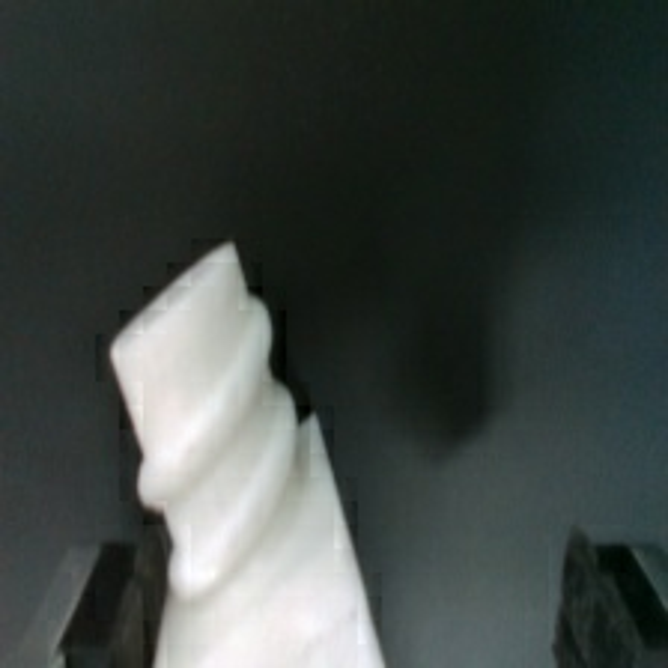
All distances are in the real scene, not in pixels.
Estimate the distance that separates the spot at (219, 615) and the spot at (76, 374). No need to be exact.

0.05 metres

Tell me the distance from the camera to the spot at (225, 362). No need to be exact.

0.08 metres

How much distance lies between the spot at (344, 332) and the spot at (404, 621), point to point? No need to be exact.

0.05 metres

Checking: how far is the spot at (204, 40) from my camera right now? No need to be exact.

0.10 metres

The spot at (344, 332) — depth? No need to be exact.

0.11 metres

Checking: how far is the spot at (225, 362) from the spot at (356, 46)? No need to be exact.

0.05 metres

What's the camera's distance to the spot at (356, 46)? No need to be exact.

0.10 metres

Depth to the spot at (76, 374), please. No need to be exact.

0.10 metres

